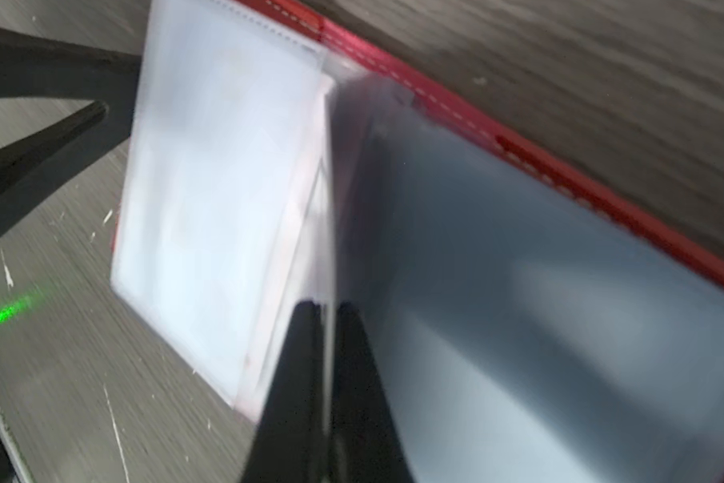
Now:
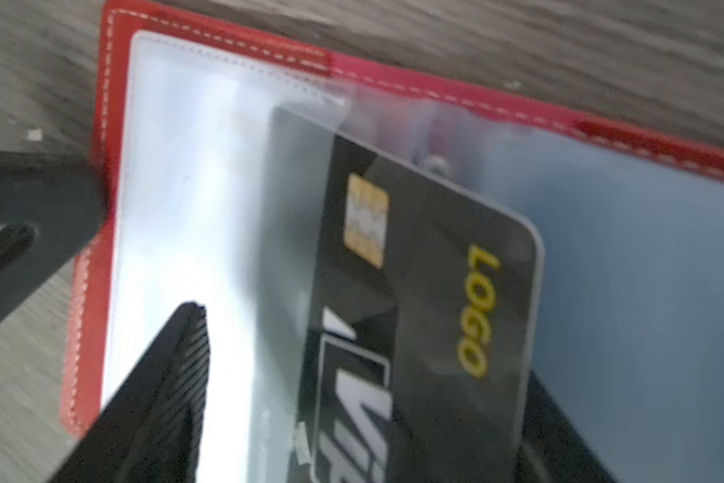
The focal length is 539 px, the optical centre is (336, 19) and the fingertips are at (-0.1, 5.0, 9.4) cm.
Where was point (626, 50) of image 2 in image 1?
[580, 59]
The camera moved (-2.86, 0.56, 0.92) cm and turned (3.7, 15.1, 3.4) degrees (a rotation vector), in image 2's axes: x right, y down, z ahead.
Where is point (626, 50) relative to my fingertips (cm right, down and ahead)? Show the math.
Same point in image 1: (580, 59)
Lens distortion: small
Without the rotation = (580, 59) rotated by (-3.7, -15.1, -3.4) degrees = (428, 80)
Disparity in x = 428 - 626 = -198 px
Pixels from centre = 428 - 336 = 92 px
Depth = (focal length · move right - pixels from centre · move ahead) / disparity = (539 · (-2.86) - 92 · 0.92) / (-198) = (-1541.54 - 84.64) / (-198) = -1626.18 / (-198) = 8.2 cm
Right of the camera = (x - centre x) · depth / focal length = (626 - 336) · 8.2 / 539 = 4.4 cm
Down from the camera = (y - centre y) · depth / focal length = (50 - 19) · 8.2 / 539 = 0.5 cm
From the fingertips = (right, down, depth) - fingertips = (4.4, 0.5, 8.2) - (-0.1, 5.0, 9.4) = (4.5, -4.5, -1.2) cm
Would the fingertips close on that exact spot? no
